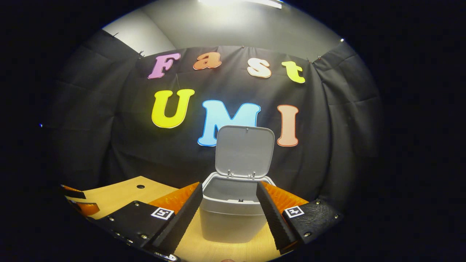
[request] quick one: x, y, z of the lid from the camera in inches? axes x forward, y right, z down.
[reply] (15.8, 1.9, 1.3)
